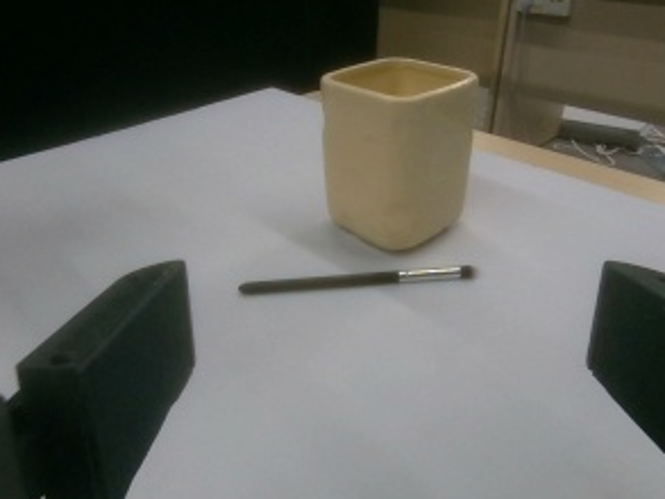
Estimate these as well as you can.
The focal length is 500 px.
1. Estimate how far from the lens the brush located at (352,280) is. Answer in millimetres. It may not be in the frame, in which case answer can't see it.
321 millimeters.
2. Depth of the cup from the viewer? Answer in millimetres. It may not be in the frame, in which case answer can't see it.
298 millimeters.
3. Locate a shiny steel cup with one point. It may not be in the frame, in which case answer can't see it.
can't see it
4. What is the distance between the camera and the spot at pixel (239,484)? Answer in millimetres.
209 millimeters.
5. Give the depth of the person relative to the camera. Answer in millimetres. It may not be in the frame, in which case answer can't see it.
can't see it
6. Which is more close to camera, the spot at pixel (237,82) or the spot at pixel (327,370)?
The spot at pixel (327,370).
